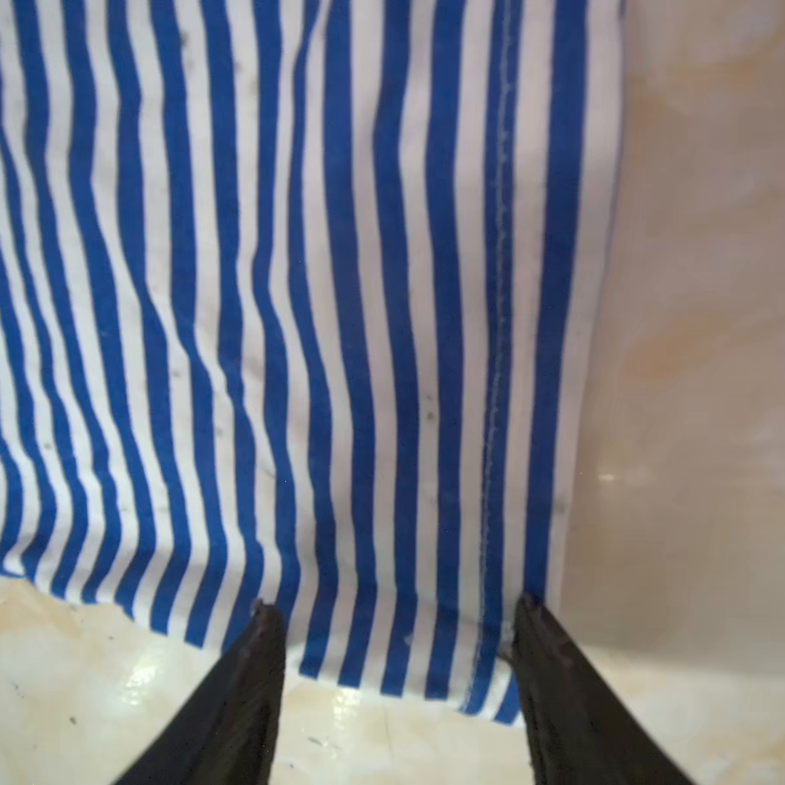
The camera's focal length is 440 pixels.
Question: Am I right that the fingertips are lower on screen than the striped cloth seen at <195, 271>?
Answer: Yes

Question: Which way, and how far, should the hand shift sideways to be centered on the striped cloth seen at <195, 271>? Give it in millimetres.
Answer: Left 38mm

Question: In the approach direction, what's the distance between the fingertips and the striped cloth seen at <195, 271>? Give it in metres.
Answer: 0.024m

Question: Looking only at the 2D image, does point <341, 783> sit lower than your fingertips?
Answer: Yes

